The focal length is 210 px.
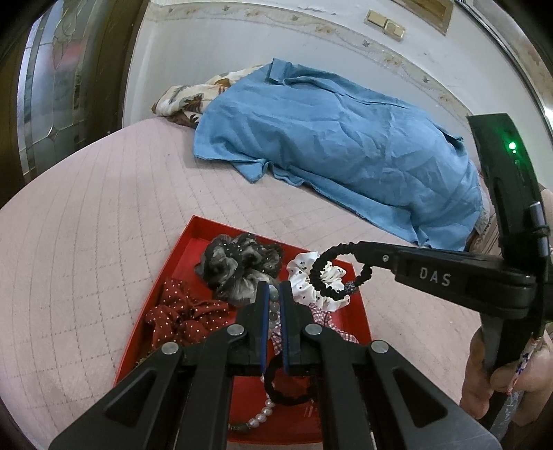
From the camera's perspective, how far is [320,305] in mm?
231

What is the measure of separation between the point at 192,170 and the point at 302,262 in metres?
0.31

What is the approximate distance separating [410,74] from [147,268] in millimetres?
1060

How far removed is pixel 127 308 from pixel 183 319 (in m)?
0.07

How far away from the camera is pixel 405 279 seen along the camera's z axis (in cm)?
9.9

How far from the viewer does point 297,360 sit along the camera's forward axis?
64mm

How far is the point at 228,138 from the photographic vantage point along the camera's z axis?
490 mm

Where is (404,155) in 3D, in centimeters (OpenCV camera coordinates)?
(36.1, -21.3, 48.2)

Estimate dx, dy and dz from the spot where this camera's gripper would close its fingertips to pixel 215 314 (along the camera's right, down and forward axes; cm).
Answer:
(-5.5, 4.1, 5.1)

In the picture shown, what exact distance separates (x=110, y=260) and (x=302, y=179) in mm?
465

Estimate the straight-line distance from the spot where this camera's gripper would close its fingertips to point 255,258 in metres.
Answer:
0.10

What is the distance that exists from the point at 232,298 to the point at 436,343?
0.37 m

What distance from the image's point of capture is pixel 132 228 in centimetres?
25.0

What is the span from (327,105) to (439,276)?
0.64 m

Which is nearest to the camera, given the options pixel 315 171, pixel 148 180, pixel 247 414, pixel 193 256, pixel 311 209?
pixel 247 414

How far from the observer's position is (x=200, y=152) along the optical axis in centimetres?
42.2

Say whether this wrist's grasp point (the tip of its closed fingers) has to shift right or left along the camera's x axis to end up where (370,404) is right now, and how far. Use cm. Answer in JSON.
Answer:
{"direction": "right", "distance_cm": 3.2}

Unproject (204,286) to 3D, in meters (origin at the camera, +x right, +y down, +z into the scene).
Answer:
(-0.079, 0.060, 0.224)

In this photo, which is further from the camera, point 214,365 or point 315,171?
point 315,171

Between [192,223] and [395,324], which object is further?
[395,324]

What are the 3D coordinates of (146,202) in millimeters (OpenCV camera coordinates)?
(-208, -49, 298)

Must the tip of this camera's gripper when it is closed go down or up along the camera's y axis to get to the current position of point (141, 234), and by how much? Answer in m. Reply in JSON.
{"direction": "up", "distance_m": 0.033}

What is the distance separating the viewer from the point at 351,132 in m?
0.51

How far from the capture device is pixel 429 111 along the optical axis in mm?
632

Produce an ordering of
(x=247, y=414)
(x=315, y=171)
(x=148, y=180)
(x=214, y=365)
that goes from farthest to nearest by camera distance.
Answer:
(x=315, y=171), (x=148, y=180), (x=247, y=414), (x=214, y=365)

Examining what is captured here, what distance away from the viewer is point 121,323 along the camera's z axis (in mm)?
154
